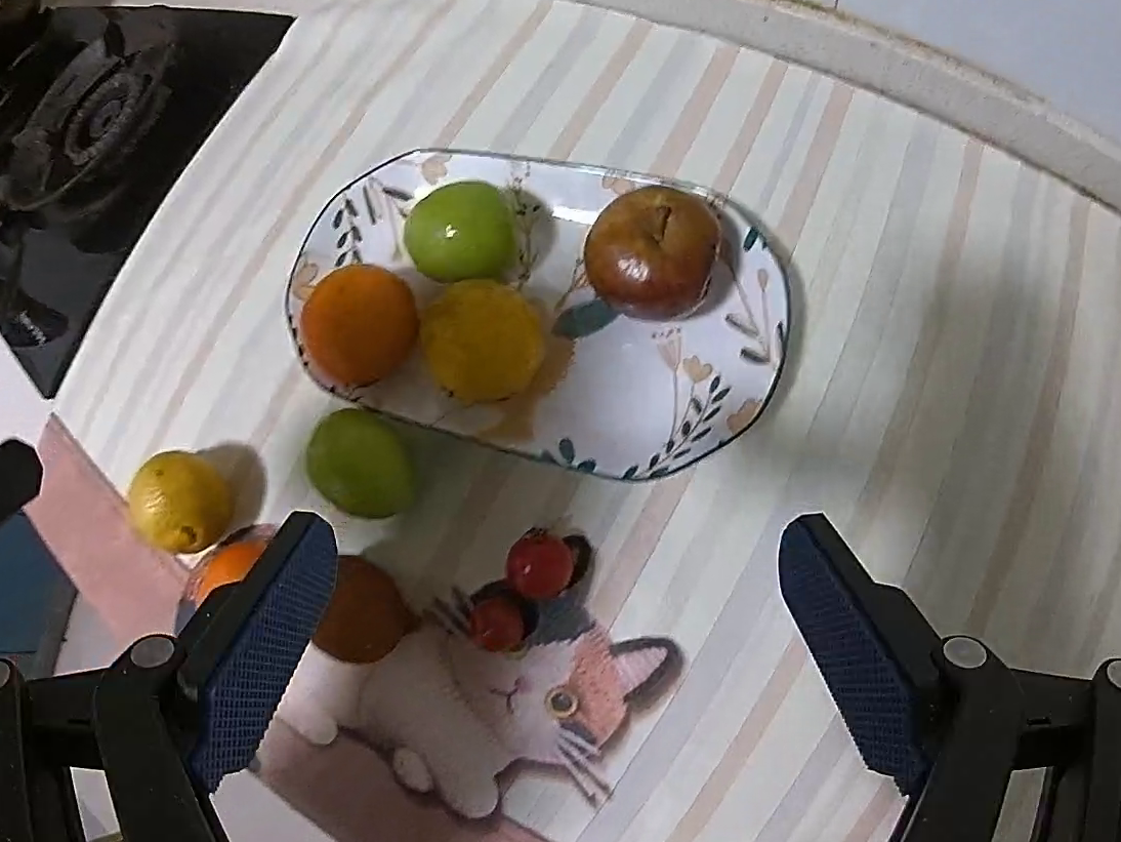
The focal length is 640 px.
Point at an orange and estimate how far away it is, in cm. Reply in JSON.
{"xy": [357, 325], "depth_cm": 30.0}
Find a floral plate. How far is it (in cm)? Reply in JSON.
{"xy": [630, 399], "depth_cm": 31.1}
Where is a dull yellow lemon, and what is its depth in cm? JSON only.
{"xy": [180, 506], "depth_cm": 29.3}
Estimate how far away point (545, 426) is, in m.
0.31
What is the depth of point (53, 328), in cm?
42.7
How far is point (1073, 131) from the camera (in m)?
0.27
